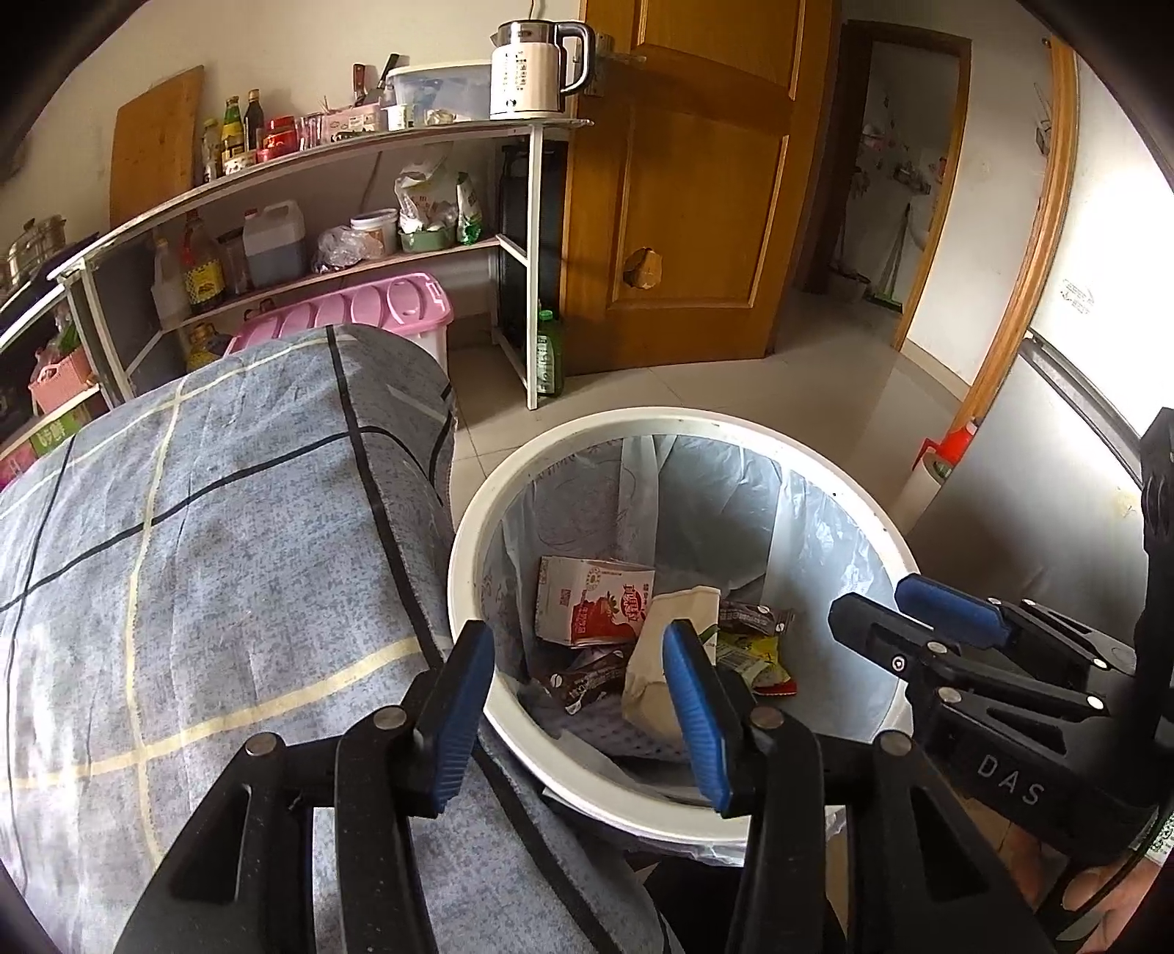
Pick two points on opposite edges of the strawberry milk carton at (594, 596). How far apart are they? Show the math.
True span ≈ 5.2 cm
Opposite edges: (589, 646), (598, 559)
Apparent span = √((598 − 589)² + (646 − 559)²) = 87 px
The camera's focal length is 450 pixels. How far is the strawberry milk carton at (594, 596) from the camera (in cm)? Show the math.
Depth = focal length × true span ÷ apparent span = 450 × 5.2 ÷ 87 = 26.9 cm
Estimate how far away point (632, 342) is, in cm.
124.9
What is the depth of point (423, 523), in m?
0.224
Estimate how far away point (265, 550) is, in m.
0.182
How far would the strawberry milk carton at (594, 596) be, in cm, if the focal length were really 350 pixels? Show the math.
Depth = focal length × true span ÷ apparent span = 350 × 5.2 ÷ 87 = 20.9 cm
